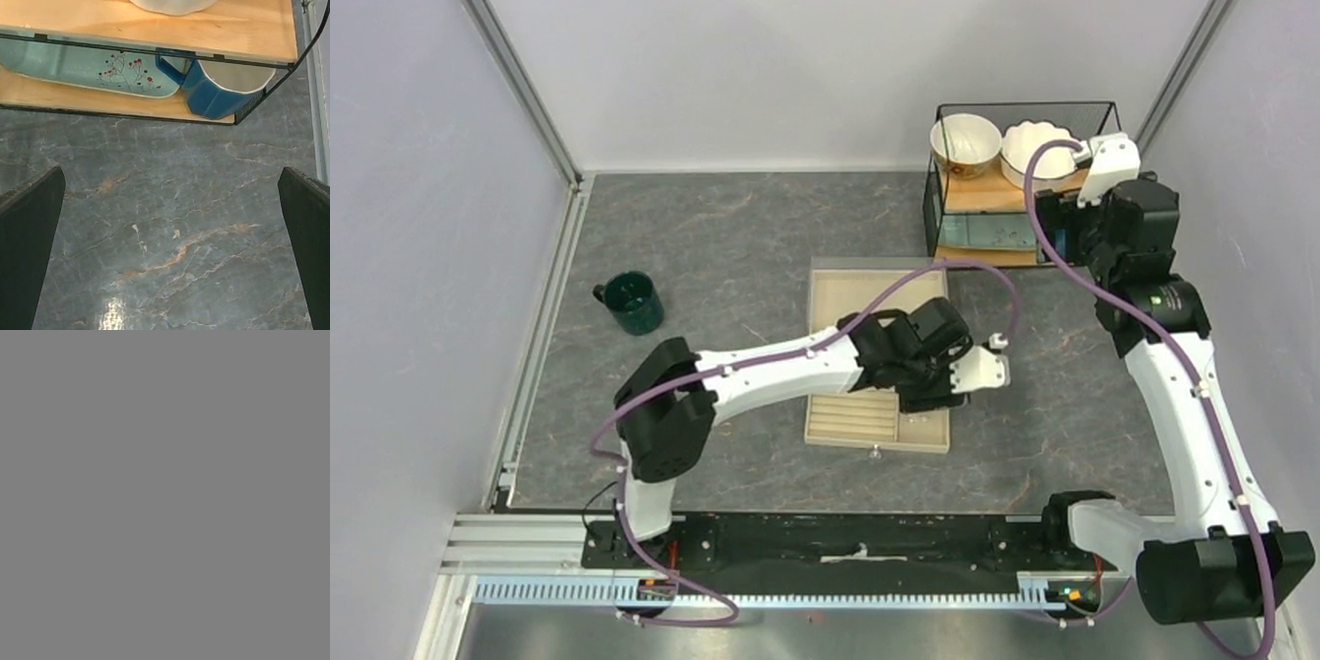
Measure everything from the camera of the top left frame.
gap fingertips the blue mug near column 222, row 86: 9 inches
